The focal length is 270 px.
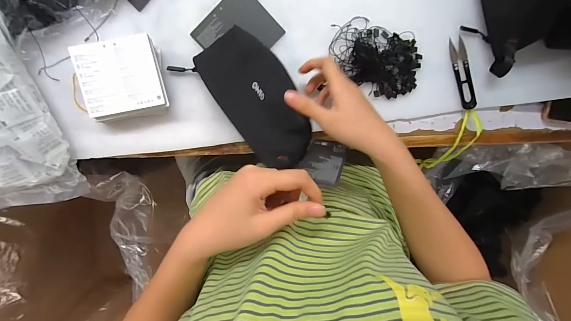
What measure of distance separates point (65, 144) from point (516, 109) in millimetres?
662

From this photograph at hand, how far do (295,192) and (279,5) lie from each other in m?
0.27

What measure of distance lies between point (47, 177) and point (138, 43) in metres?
0.23

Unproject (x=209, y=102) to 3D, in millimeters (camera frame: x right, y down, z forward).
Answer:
(-111, -85, 390)

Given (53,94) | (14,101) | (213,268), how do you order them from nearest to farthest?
(213,268)
(14,101)
(53,94)

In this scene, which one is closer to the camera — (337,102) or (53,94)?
(337,102)

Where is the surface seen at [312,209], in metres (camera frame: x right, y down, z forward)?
(0.025, 0.046, 0.250)

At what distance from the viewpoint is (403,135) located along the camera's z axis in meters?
0.41

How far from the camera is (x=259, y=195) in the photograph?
9.11 inches

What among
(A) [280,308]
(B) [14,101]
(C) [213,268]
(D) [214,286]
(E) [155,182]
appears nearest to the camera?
(A) [280,308]

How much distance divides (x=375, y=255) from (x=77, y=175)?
0.42m

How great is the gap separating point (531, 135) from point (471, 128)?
0.11 meters

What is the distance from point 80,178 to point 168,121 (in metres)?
0.15

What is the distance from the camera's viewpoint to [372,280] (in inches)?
9.38

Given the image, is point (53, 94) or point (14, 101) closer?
point (14, 101)

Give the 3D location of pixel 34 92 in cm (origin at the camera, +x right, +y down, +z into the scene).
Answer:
(-33.3, -9.1, 35.6)

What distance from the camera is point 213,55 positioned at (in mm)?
353

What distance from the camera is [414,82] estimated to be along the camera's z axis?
0.39 meters

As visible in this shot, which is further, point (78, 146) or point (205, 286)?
point (78, 146)

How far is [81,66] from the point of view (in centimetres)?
34.4

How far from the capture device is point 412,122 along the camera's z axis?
1.331 ft

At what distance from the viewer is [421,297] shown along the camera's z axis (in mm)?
223

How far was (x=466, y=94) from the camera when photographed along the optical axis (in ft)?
1.28
